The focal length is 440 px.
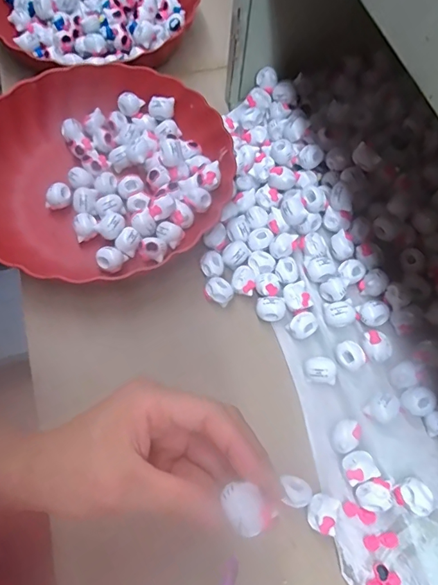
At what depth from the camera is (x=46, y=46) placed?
0.497 m

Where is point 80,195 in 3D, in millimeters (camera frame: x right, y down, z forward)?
(-129, -90, 406)

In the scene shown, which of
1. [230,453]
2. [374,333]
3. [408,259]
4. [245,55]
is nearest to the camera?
[230,453]

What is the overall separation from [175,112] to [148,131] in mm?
41

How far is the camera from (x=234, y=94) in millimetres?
473

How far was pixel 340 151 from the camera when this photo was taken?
41.1 cm

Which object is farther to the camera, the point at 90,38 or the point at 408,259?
the point at 90,38

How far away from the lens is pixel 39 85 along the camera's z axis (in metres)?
0.432

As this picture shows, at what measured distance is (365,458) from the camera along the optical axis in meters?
0.335

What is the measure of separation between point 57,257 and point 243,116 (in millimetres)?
236

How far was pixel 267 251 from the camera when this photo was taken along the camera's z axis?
0.404 meters

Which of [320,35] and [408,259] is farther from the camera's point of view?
[320,35]

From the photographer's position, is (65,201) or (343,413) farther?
(65,201)

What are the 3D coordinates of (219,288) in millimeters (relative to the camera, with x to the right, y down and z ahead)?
(1, -4, 386)

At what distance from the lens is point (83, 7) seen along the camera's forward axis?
0.513m

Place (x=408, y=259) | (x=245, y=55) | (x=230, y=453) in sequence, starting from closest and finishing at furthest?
(x=230, y=453) < (x=408, y=259) < (x=245, y=55)

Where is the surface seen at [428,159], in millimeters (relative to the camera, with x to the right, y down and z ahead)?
(206, -131, 429)

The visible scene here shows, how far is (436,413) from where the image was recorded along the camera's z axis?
1.108ft

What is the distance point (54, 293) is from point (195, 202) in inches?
6.01

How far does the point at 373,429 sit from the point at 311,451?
0.052m

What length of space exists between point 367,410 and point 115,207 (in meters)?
0.284

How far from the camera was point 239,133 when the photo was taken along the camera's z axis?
462 mm

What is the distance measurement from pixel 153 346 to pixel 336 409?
0.543 ft
